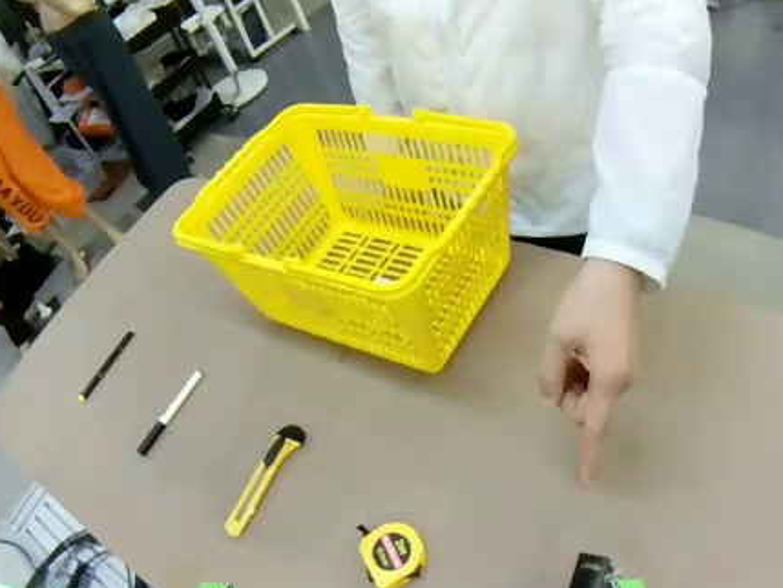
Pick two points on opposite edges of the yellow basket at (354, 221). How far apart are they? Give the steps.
Actual size ≈ 27.7 cm
Edges: (312, 333), (384, 117)
Size in the image = √((384 − 312)² + (333 − 117)²) = 228 px
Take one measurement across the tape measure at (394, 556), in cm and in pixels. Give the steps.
Actual size ≈ 6.1 cm
Edges: (363, 561), (424, 552)
Size in the image = √((424 − 363)² + (561 − 552)²) = 62 px
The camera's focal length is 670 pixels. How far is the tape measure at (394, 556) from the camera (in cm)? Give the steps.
Distance from the camera = focal length × actual size / size in the image = 670 × 6.1 / 62 = 65.9 cm
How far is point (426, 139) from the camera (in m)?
0.734
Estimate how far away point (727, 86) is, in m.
2.341
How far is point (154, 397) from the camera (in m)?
0.864
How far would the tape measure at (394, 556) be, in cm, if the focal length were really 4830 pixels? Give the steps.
Distance from the camera = focal length × actual size / size in the image = 4830 × 6.1 / 62 = 475.2 cm
